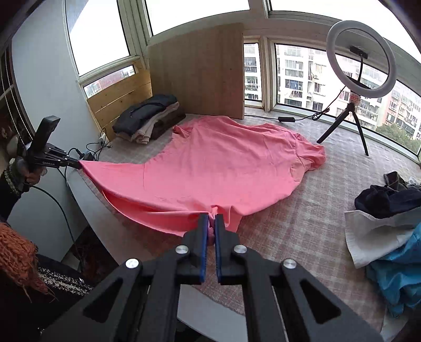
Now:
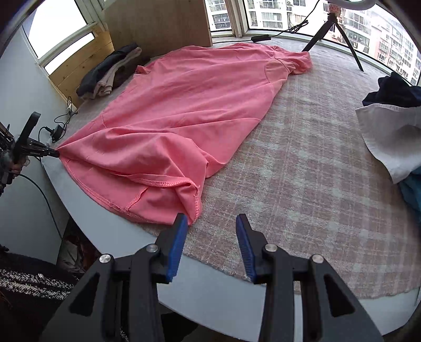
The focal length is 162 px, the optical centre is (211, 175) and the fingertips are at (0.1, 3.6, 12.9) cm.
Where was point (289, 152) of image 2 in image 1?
[288, 246]
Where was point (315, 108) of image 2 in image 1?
[315, 209]
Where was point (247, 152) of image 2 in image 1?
[262, 243]
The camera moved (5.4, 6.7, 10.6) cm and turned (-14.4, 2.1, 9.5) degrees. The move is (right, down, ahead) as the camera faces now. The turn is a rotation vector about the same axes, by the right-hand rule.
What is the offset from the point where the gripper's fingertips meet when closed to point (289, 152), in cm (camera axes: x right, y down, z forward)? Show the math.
In image 1: (288, 246)
Lens distortion: too large to triangulate
Depth ~ 17.6 cm
Right of the camera ~ 9.3 cm
Down from the camera ~ -2.6 cm
From the fingertips = (right, down, depth) - fingertips = (9.3, -2.6, 17.6) - (0.1, 3.6, 12.9) = (9.2, -6.2, 4.7) cm
Between the fingers? no
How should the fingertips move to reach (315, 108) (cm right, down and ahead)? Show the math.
In image 1: (315, 209)
Lens distortion: too large to triangulate
Depth ~ 20.2 cm
Right of the camera ~ 16.5 cm
Down from the camera ~ -10.5 cm
From the fingertips = (right, down, depth) - fingertips = (16.5, -10.5, 20.2) - (0.1, 3.6, 12.9) = (16.4, -14.1, 7.3) cm
Between the fingers? no
